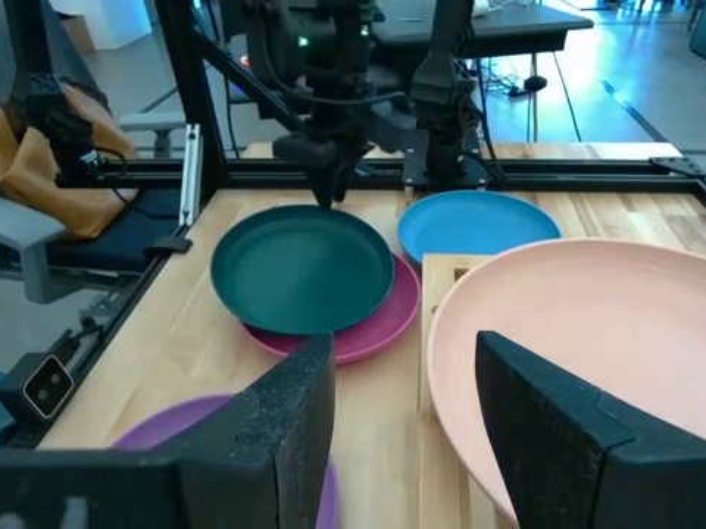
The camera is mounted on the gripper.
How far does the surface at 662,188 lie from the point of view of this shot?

roughly 27.0 inches

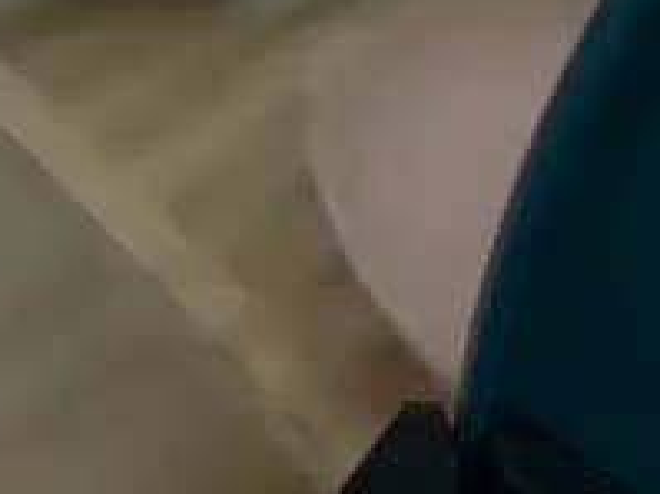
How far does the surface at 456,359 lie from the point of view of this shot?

roughly 10.0 inches

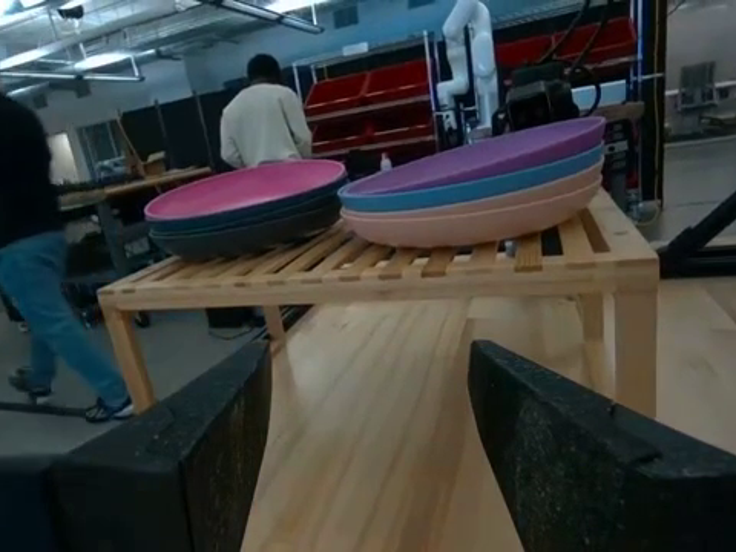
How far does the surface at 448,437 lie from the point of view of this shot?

roughly 16.8 inches

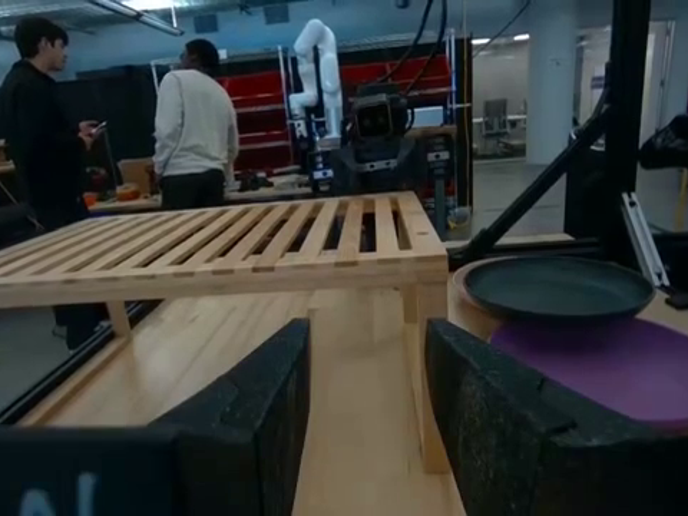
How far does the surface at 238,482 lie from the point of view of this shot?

roughly 1.9 inches

